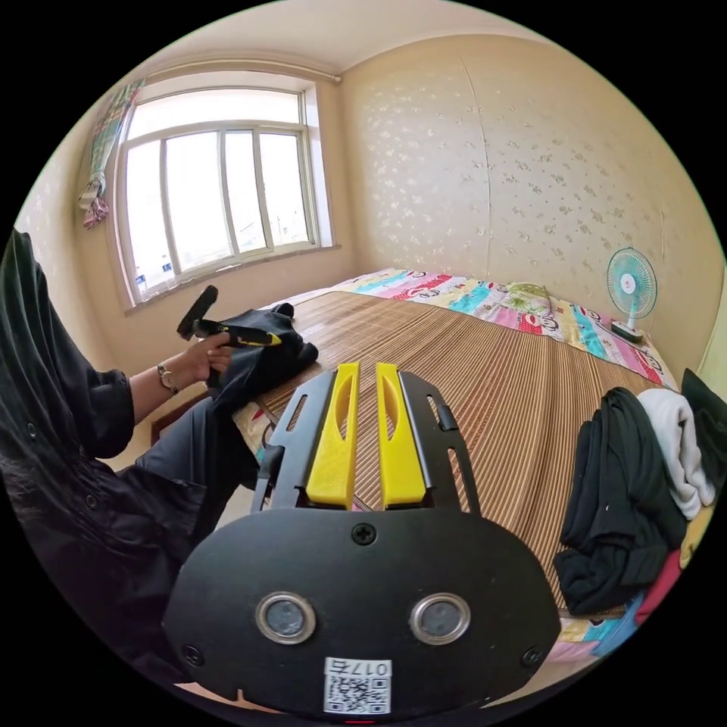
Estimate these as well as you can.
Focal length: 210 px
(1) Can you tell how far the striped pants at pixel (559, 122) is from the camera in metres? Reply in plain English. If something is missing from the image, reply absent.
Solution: absent
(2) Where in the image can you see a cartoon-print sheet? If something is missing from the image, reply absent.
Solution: (485, 294)
